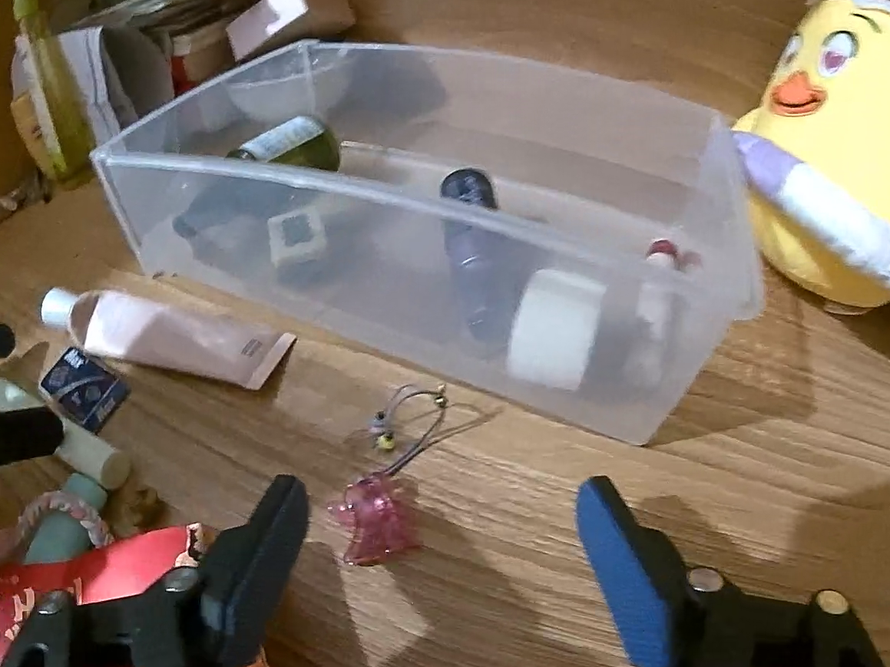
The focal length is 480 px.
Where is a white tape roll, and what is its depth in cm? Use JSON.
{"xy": [552, 337], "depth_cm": 13.3}
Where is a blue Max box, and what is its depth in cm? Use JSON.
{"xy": [85, 389], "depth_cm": 16.2}
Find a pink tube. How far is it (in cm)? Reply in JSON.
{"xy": [180, 337], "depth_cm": 17.8}
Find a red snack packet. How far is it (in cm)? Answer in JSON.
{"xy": [134, 568], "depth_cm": 10.0}
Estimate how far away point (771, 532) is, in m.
0.128
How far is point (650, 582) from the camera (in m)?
0.070
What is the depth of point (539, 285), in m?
0.119
